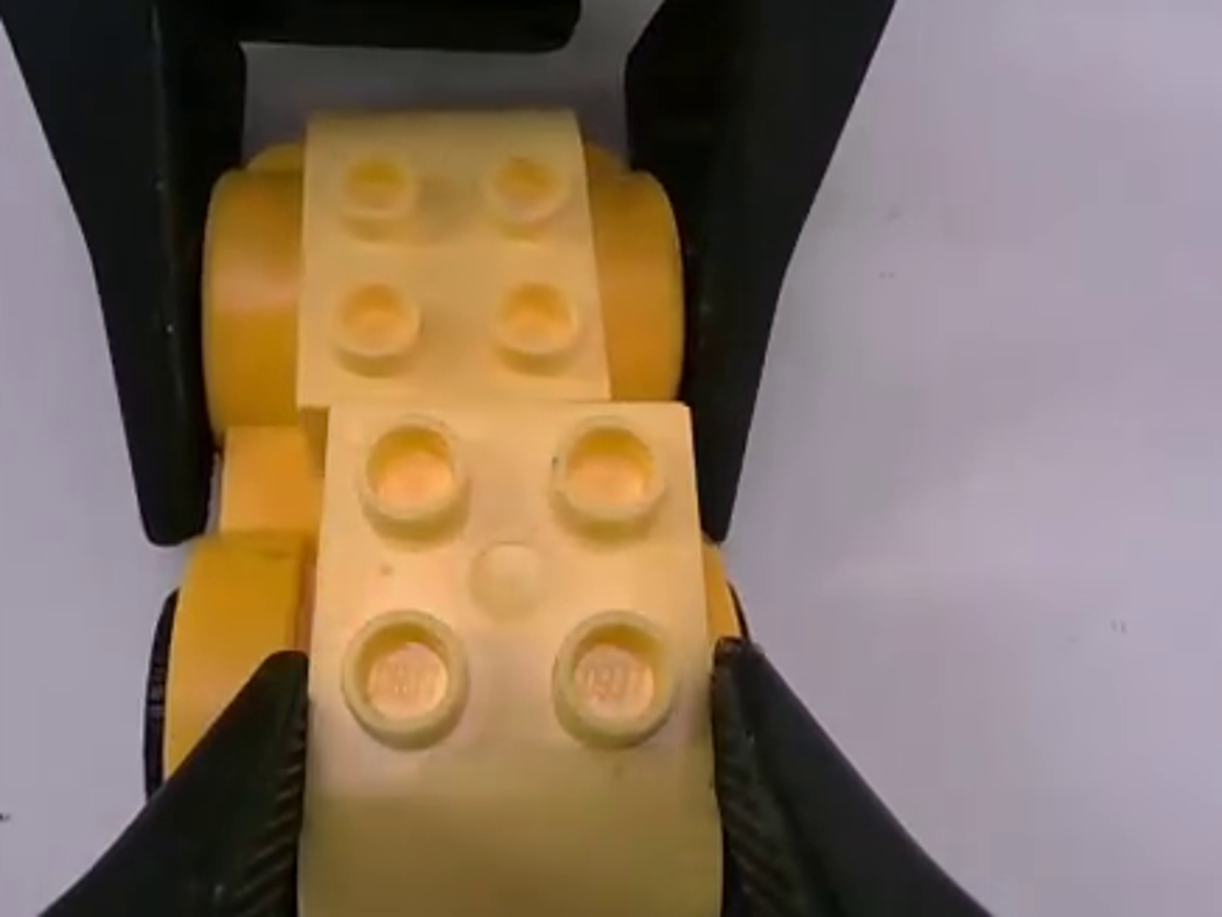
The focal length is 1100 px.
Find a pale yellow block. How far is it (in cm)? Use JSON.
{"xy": [511, 750], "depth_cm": 8.3}
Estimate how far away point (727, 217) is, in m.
0.12
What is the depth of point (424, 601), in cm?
8.9
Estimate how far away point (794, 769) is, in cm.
6.9
